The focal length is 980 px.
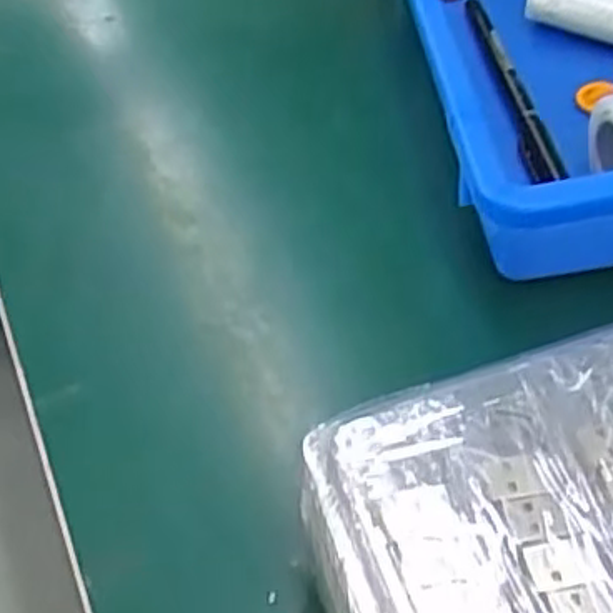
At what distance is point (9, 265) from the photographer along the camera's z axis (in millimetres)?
425

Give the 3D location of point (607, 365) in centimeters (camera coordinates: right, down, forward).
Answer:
(8.2, 1.6, 26.6)

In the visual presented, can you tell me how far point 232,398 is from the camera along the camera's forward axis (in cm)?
37.1

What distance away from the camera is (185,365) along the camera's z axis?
38.0 centimetres

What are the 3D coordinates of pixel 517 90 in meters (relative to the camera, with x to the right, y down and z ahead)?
(0.094, -0.096, 0.428)

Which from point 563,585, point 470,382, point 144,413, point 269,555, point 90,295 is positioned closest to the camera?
point 563,585

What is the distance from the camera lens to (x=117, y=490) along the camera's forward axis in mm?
351

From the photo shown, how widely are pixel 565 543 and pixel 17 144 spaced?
0.330 m

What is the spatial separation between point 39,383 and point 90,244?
75mm

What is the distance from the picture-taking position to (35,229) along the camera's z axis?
0.436 metres

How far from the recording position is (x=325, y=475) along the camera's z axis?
25.9 cm

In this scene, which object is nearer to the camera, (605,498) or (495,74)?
(605,498)

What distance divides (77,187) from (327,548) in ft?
0.808

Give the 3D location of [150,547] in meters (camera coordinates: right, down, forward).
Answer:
(-0.052, 0.081, 0.335)

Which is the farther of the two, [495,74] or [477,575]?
[495,74]

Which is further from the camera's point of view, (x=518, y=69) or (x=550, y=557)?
(x=518, y=69)

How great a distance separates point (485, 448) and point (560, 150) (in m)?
0.202

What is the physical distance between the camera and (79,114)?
47.4cm

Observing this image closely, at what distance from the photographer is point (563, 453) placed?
0.253 metres

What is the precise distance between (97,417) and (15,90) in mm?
198

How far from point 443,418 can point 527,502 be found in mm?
30

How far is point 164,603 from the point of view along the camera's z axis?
1.059 ft

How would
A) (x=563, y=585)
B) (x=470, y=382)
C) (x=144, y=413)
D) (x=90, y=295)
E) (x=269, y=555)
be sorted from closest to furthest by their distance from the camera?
(x=563, y=585), (x=470, y=382), (x=269, y=555), (x=144, y=413), (x=90, y=295)
